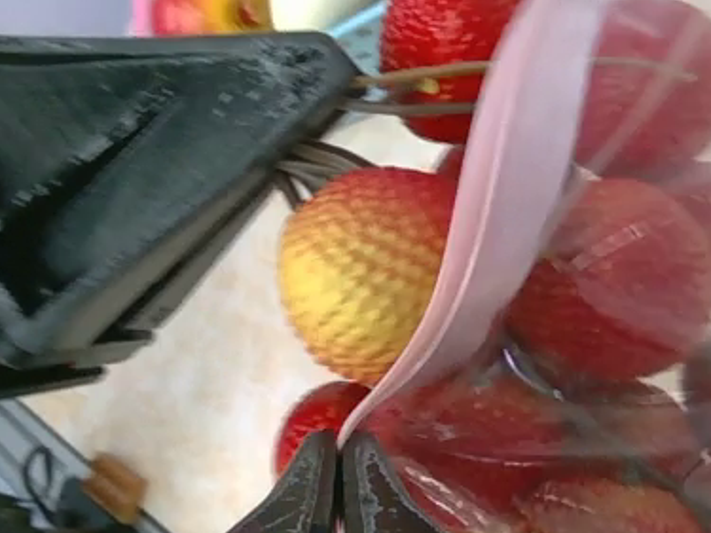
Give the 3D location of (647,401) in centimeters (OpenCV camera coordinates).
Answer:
(5.3, 2.4, 14.6)

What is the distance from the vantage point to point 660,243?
5.45 inches

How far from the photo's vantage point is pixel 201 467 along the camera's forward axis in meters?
0.53

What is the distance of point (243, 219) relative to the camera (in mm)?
181

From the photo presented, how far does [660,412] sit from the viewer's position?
14.7 cm

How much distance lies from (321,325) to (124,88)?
0.210ft

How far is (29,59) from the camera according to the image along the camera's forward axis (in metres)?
0.16

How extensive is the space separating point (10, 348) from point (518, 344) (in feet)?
0.30

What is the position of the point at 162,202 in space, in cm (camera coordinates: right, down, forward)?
(-3.7, -1.2, 15.8)

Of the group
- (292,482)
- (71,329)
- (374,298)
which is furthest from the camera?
(71,329)

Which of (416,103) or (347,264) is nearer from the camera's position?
(347,264)

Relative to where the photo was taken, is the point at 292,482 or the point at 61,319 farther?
the point at 61,319

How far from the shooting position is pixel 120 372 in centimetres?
62.5

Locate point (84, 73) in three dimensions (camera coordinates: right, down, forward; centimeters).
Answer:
(-5.3, -3.8, 16.4)

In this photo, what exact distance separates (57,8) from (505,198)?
725mm

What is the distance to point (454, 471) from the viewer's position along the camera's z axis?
14.3 centimetres

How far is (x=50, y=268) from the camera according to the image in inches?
6.30

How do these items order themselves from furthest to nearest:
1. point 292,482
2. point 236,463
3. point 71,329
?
point 236,463 > point 71,329 > point 292,482

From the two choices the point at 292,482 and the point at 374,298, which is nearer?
the point at 292,482

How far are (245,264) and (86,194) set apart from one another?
1.258 feet

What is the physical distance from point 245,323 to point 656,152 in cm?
40.6

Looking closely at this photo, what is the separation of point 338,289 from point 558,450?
49mm

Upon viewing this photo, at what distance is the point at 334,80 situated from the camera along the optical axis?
0.16 meters
